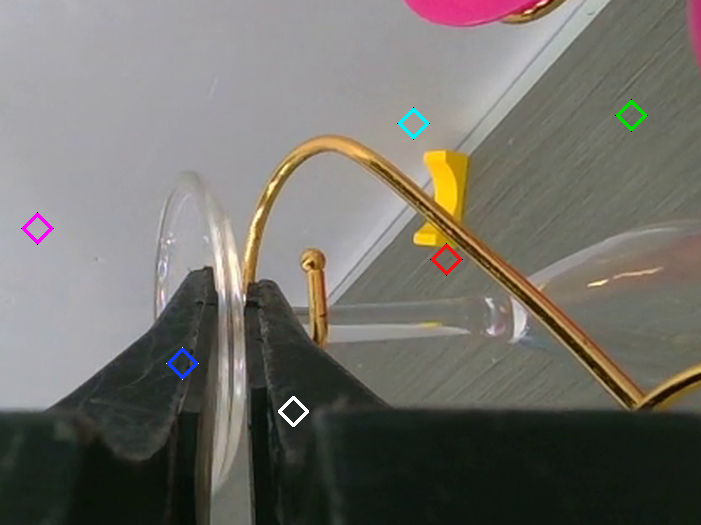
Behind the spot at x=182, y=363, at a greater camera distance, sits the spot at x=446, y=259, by 51.0 centimetres.
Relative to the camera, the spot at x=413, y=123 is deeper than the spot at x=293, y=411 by 50.1 centimetres.
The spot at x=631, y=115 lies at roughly 49.0 centimetres from the camera.
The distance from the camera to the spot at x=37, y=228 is 53.8 centimetres.
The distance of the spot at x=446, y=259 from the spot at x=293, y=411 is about 53.3 centimetres.
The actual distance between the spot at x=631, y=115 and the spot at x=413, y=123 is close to 16.1 centimetres.
